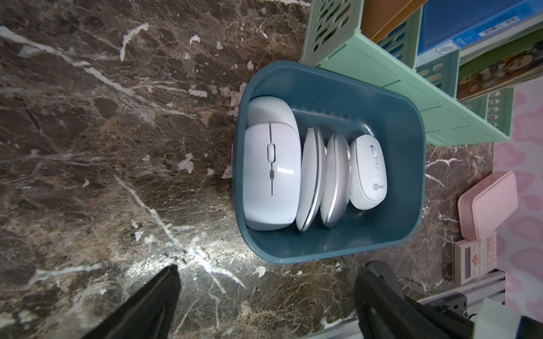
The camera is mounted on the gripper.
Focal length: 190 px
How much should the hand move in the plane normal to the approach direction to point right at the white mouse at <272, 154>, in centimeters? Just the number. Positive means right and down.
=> [0.6, -2.3]
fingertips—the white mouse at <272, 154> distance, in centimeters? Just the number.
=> 9.5
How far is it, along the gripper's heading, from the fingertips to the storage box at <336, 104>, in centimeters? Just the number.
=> 18.0
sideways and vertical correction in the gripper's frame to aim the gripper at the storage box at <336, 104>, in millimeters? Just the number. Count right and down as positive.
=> [87, -49]
